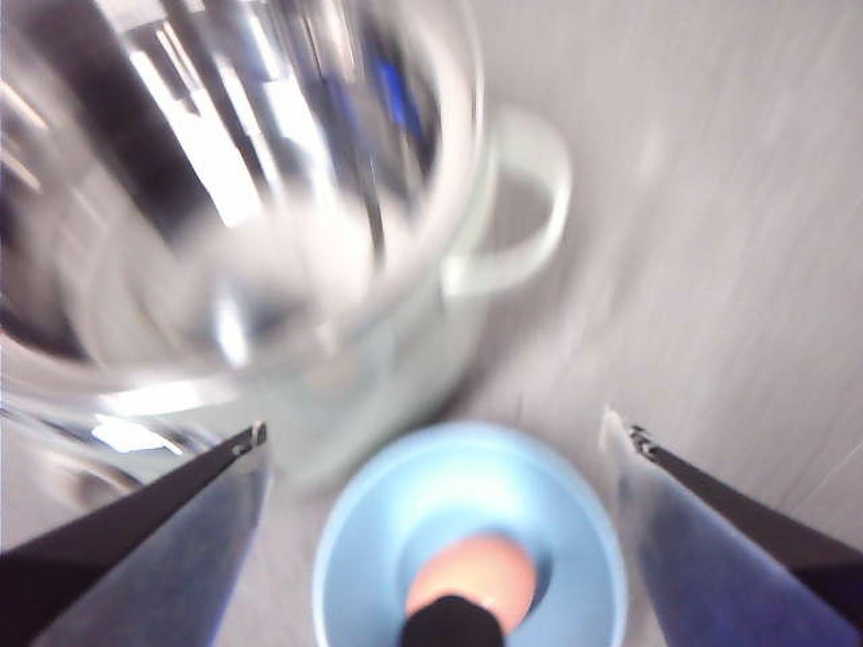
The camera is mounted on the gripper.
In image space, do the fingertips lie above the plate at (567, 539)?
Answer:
yes
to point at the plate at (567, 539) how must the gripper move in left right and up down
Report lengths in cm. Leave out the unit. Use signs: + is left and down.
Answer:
-6, +12
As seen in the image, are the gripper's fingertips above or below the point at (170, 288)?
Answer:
below
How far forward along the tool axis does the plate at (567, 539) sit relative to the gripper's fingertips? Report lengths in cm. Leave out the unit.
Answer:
10
